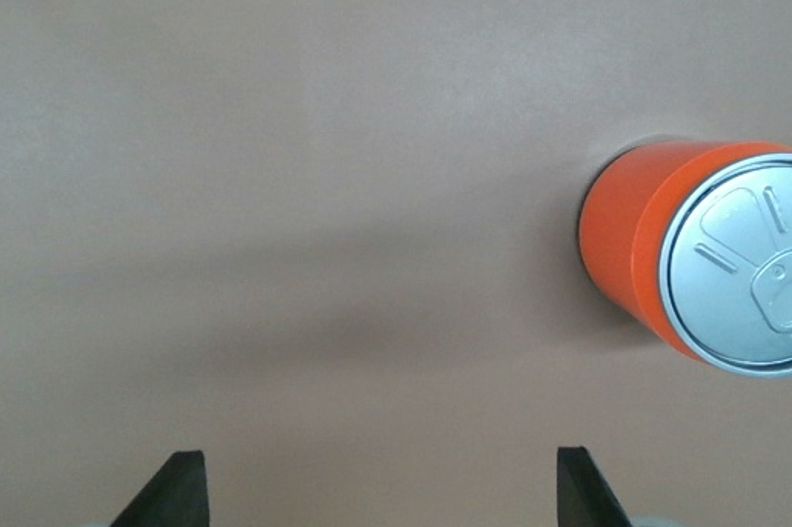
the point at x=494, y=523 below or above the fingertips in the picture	below
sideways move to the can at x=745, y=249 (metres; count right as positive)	0.245
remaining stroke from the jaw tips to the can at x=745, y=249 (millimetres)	263
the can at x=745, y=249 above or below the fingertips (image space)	above
